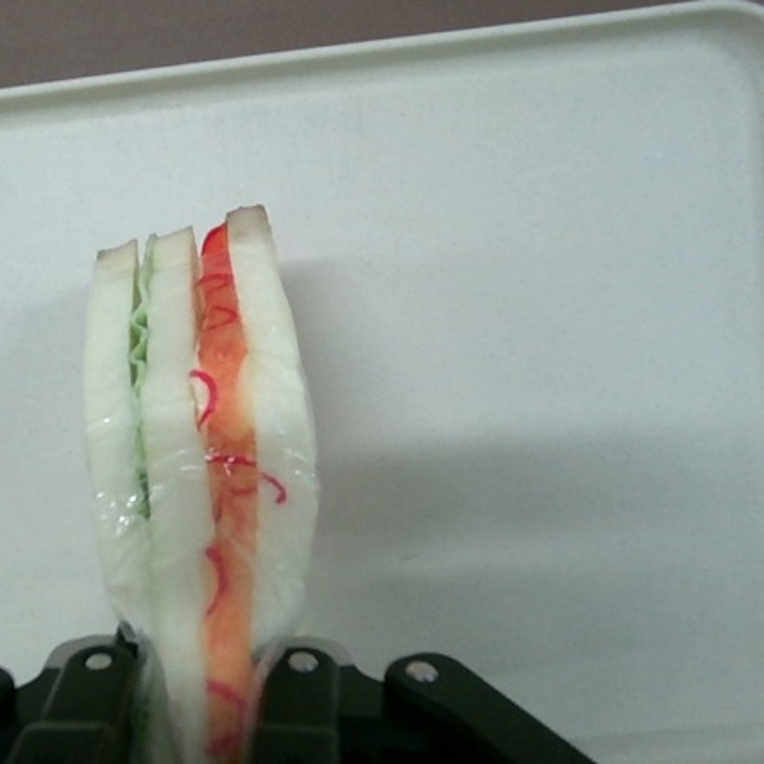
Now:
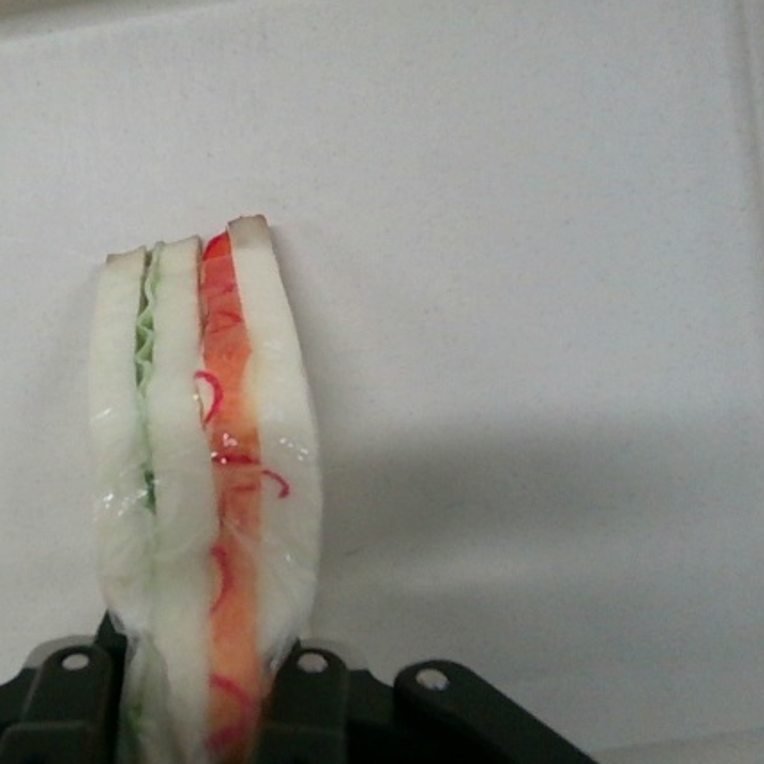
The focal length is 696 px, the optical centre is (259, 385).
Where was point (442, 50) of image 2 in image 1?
[510, 138]
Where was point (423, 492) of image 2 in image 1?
[472, 509]
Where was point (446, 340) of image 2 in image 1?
[499, 382]
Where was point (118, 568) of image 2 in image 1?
moved
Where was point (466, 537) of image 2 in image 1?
[506, 549]
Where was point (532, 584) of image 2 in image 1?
[560, 591]
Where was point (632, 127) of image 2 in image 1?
[667, 211]
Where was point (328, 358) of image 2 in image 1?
[399, 393]
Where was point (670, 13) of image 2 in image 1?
[704, 116]
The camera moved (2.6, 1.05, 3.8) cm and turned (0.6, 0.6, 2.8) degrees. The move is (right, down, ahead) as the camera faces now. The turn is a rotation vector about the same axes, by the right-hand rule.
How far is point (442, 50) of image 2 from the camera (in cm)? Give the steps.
Same point in image 1: (510, 138)
Lens distortion: small
Without the rotation = (510, 138) rotated by (-0.6, -0.6, -2.8) degrees = (489, 135)
Disparity in y = 135 - 50 = 85 px
Pixels from centre = 135 - 385 = -250 px
Depth = (focal length * move down - pixels from centre * move ahead) / disparity = (696 * 1.05 - (-250) * 3.8) / 85 = (730.8 - (-950)) / 85 = 1680.8 / 85 = 19.8 cm
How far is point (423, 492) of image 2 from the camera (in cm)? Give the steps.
Same point in image 1: (472, 509)
Lens distortion: small
Without the rotation = (472, 509) rotated by (-0.6, -0.6, -2.8) degrees = (470, 506)
Disparity in x = 470 - 423 = 47 px
Pixels from centre = 470 - 259 = 211 px
Depth = (focal length * move right - pixels from centre * move ahead) / disparity = (696 * 2.6 - 211 * 3.8) / 47 = (1809.6 - 801.8) / 47 = 1007.8 / 47 = 21.4 cm
